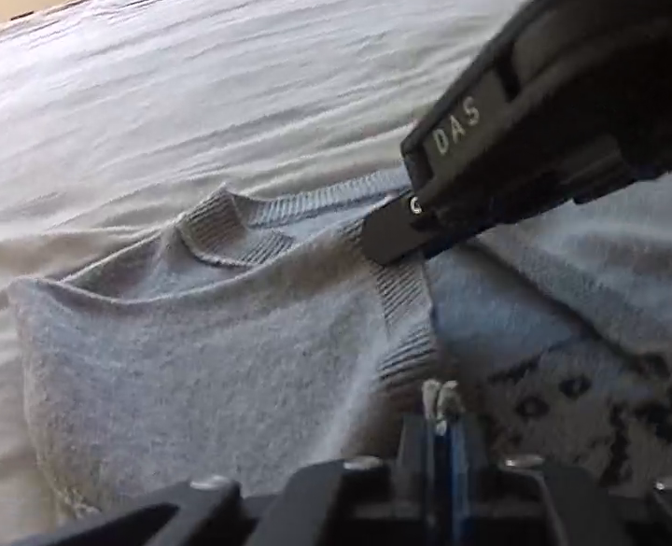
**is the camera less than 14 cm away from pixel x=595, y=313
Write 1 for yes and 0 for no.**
0

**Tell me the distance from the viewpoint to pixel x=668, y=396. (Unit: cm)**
Approx. 19.2 cm.

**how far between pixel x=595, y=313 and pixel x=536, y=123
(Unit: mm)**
Approx. 115 mm.

